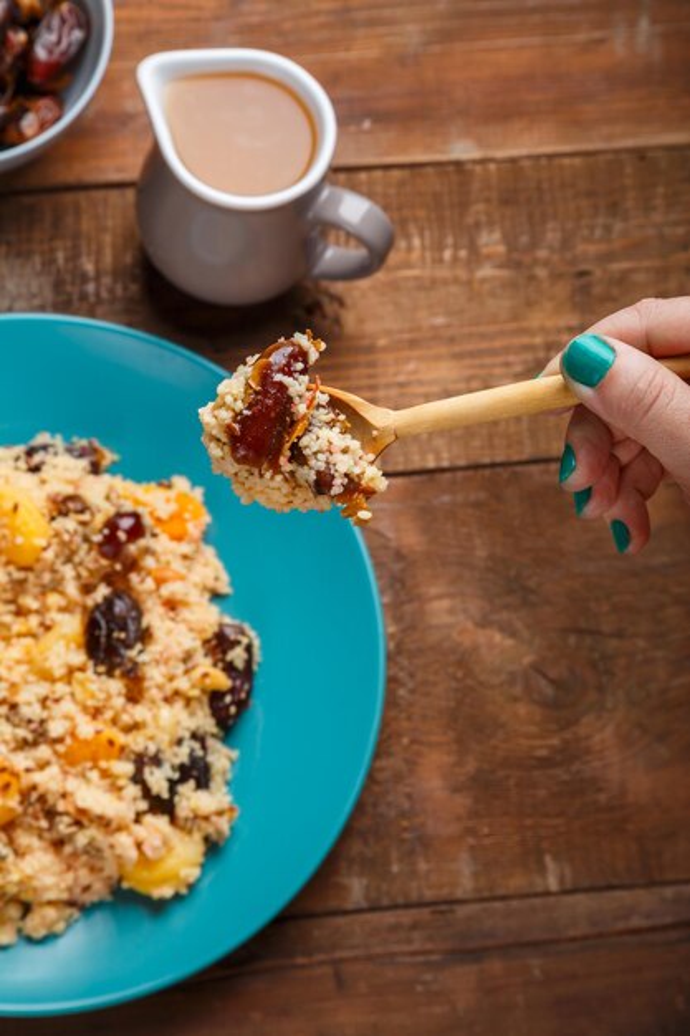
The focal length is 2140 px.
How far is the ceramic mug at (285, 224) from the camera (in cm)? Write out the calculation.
Edge pixels: (138, 224), (391, 226)
Real size ≈ 9.7 cm
Apparent size = √((391 - 138)² + (226 - 224)²) = 253 px
Depth = focal length × real size / apparent size = 2140 × 9.7 / 253 = 82.0 cm
